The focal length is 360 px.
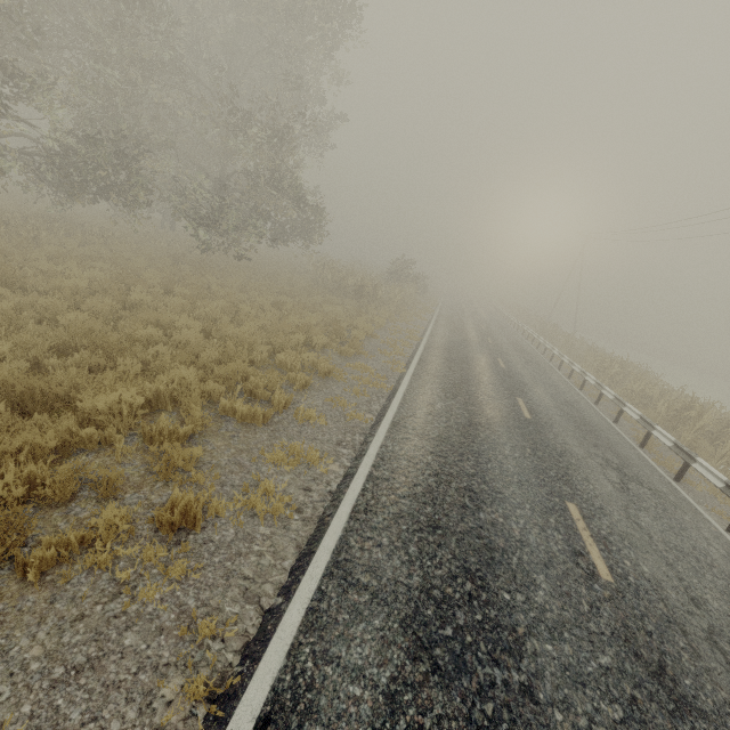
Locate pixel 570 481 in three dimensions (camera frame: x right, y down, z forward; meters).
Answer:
(4.18, 2.37, 7.40)

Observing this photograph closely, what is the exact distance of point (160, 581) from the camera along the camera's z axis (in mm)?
3529

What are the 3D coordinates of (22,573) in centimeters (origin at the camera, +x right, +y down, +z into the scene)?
(-301, 183, 321)

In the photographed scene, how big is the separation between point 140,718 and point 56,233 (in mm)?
19911

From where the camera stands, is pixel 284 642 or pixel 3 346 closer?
pixel 284 642

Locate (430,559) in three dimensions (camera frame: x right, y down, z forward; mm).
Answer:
(802, 2377, 4461)

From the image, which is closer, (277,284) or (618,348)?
(277,284)

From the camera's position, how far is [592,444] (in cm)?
1001

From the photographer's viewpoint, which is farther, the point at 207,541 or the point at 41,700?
the point at 207,541

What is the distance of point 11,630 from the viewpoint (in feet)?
9.36

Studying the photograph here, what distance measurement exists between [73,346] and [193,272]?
34.9ft

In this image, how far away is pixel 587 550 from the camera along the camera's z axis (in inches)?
214

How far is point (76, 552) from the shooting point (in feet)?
11.6

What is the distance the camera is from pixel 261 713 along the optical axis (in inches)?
106

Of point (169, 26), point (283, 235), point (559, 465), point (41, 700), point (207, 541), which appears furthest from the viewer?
point (283, 235)

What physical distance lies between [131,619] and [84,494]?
5.75ft

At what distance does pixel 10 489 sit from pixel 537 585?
598cm

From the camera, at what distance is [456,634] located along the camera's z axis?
3.62 m

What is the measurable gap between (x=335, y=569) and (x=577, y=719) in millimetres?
2464

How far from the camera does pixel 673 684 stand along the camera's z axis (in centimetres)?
373

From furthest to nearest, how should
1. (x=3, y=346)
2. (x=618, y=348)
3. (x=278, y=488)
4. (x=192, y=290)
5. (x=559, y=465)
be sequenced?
(x=618, y=348) → (x=192, y=290) → (x=559, y=465) → (x=3, y=346) → (x=278, y=488)

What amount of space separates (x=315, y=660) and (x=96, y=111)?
20540 mm

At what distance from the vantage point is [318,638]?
3.28 m
